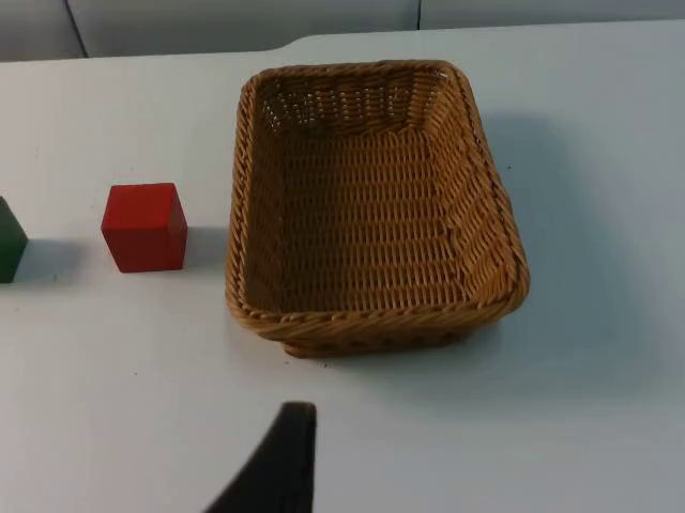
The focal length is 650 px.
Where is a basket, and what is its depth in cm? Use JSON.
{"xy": [375, 203], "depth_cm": 55.7}
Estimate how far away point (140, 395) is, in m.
0.451
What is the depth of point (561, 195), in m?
0.566
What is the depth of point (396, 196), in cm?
56.2
